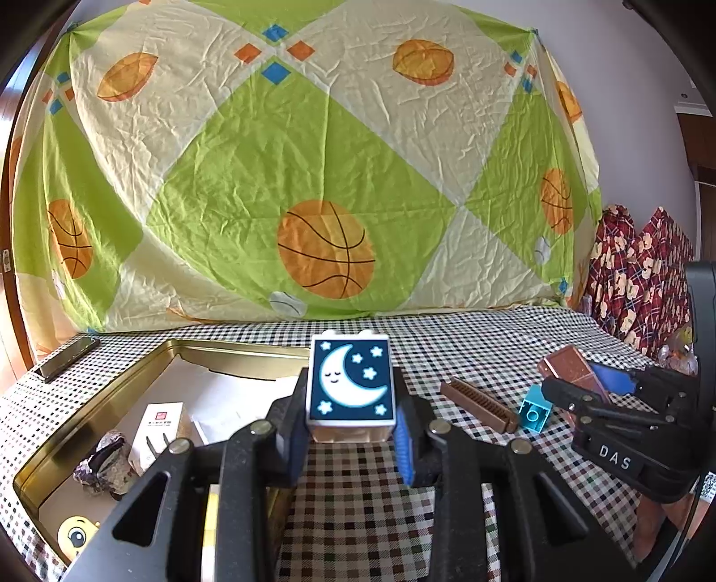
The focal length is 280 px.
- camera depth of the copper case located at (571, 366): 15.2 cm
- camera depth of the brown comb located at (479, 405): 23.7 cm
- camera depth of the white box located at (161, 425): 17.3 cm
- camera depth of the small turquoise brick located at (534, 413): 20.5 cm
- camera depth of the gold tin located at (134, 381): 21.8 cm
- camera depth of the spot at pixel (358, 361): 10.1 cm
